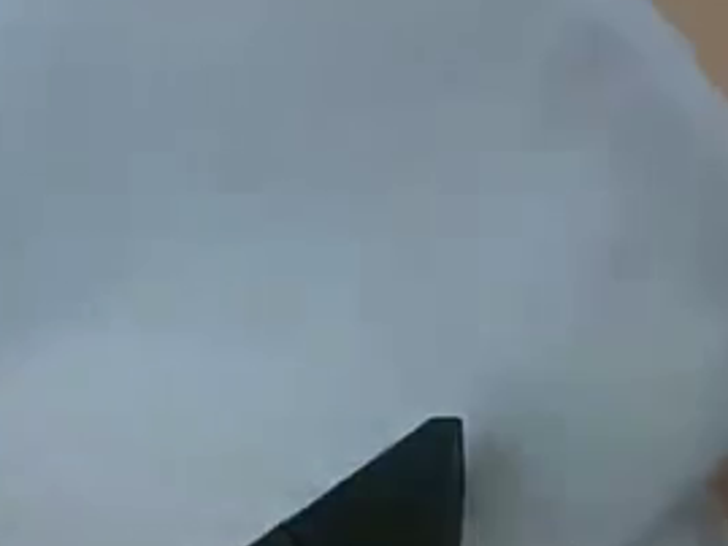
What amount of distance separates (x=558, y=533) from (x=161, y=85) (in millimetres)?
117

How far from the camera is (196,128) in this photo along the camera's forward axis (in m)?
0.177

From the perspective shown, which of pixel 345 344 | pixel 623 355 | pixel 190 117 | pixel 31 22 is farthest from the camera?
pixel 31 22

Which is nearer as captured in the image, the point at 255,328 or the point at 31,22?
the point at 255,328

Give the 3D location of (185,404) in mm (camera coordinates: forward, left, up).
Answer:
(161, 30, -23)

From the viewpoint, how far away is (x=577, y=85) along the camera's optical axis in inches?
5.61

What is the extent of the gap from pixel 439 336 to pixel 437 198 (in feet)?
0.079

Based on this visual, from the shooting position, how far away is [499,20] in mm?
153

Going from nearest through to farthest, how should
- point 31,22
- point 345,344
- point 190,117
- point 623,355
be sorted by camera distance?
point 623,355
point 345,344
point 190,117
point 31,22

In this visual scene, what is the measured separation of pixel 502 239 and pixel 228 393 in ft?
0.180

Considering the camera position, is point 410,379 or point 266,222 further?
point 266,222

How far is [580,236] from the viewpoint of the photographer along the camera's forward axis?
0.135 metres

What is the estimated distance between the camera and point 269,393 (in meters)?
0.154

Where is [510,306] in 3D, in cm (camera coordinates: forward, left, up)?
(13.8, -2.3, -0.5)

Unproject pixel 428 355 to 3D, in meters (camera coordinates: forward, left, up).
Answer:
(0.142, -0.011, -0.013)

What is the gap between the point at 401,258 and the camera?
150mm

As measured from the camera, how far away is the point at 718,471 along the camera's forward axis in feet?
0.379

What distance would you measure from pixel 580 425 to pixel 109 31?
12.7 centimetres

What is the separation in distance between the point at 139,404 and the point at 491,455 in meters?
0.068

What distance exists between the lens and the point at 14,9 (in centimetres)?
20.3

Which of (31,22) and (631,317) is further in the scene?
(31,22)

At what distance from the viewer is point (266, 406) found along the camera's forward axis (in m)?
0.153
